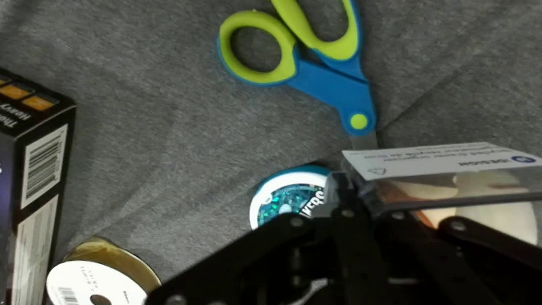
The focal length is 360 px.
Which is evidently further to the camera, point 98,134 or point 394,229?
point 98,134

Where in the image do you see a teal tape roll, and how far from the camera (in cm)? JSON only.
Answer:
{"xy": [289, 200], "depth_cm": 24.4}

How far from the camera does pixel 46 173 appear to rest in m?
0.267

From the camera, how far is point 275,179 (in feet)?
0.797

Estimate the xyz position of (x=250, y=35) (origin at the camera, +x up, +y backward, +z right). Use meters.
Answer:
(0.071, -0.222, -0.012)

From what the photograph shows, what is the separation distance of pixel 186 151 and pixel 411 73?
0.162 m

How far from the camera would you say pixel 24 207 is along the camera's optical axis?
0.851 feet

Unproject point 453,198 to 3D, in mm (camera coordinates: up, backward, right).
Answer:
(-16, -126, 65)

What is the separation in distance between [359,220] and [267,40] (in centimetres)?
13.9

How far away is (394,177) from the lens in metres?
0.150

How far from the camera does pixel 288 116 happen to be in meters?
0.242

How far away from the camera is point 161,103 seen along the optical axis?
0.255 m

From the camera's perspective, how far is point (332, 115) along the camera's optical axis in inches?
9.30

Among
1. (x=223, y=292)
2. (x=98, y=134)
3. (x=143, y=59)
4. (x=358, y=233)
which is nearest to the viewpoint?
(x=223, y=292)

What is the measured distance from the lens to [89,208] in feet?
1.029

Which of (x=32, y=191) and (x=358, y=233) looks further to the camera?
(x=32, y=191)

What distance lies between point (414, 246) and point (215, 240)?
0.226 metres

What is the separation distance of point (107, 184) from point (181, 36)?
139 millimetres
